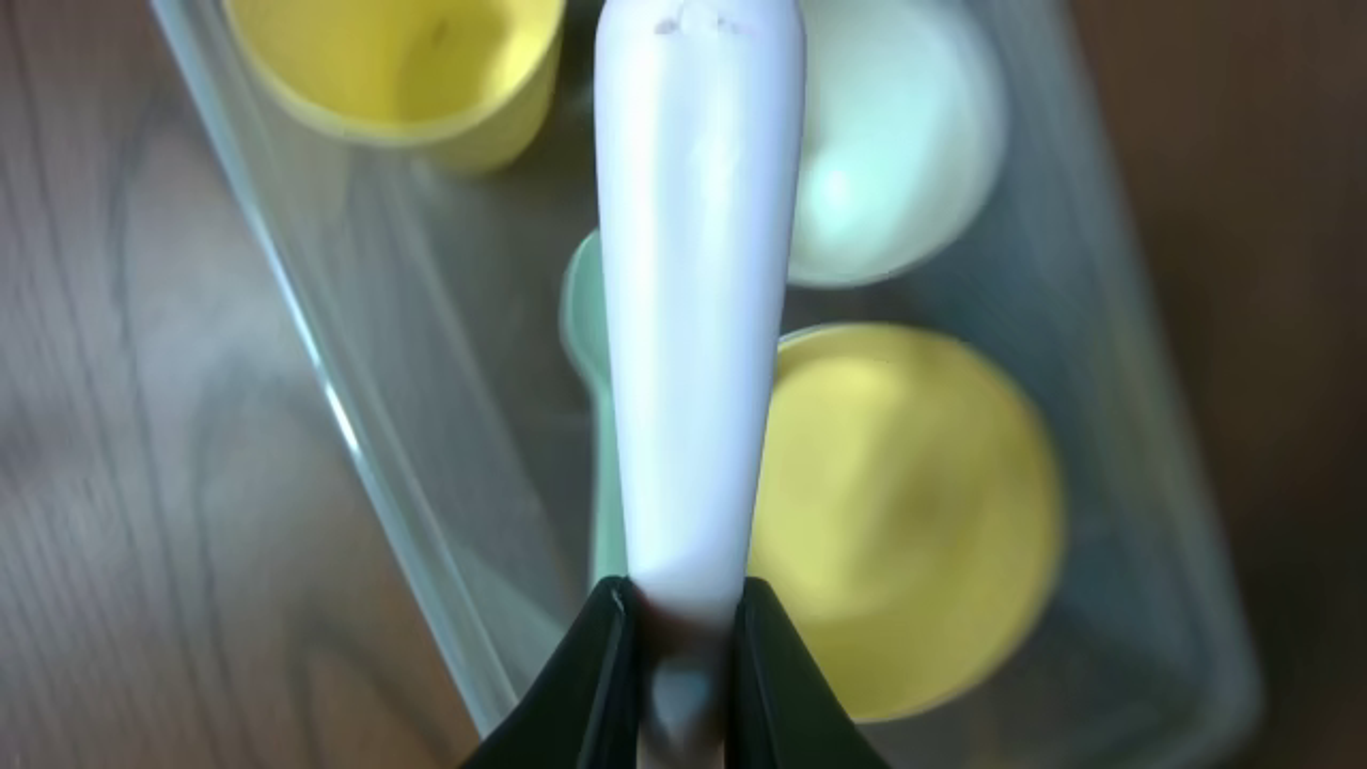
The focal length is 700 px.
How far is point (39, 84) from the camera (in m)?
0.23
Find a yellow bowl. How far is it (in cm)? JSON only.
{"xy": [876, 402], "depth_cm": 24.2}
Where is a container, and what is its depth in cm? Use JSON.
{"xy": [419, 257], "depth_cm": 24.9}
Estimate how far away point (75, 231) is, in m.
0.24
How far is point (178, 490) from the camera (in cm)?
24.8
